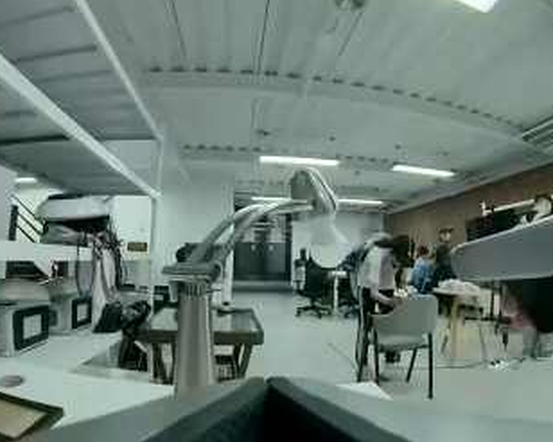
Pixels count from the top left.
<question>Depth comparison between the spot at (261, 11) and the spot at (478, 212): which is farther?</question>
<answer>The spot at (478, 212) is deeper.</answer>
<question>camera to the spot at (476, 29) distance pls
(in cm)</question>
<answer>172 cm or so.</answer>
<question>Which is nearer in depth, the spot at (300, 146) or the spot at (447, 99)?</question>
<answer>The spot at (447, 99), it seems.</answer>
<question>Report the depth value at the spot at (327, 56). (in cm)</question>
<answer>Depth: 229 cm.</answer>
